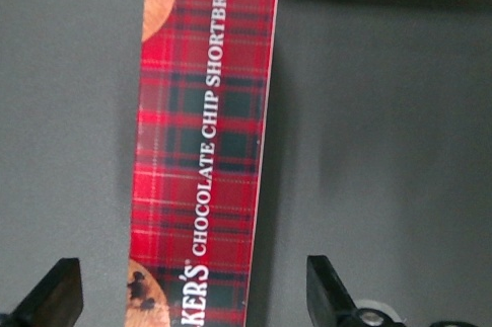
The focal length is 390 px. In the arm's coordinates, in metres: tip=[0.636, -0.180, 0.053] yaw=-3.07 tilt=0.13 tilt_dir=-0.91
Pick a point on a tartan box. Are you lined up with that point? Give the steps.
Tartan box: at (202, 129)
Going straight down, the gripper lands at: (190, 258)
Error right in the picture ~ 0.010 m
Error up in the picture ~ 0.055 m
Picture right, in the arm's axes = (cos(yaw), sin(yaw)) = (cos(-3.07), sin(-3.07)) = (-0.997, -0.072)
Picture up, in the arm's axes = (-sin(yaw), cos(yaw)) = (0.072, -0.997)
Move = error right * picture right + error up * picture up = 0.010 * (-0.997, -0.072) + 0.055 * (0.072, -0.997) = (-0.006, -0.056) m
New position = tip + move = (0.636, -0.180) + (-0.006, -0.056) = (0.630, -0.236) m
Distance to move = sqrt((-0.006)**2 + (-0.056)**2) = 0.056 m
Lined up (within 0.02 m)? 0.056 >= 0.02, so no
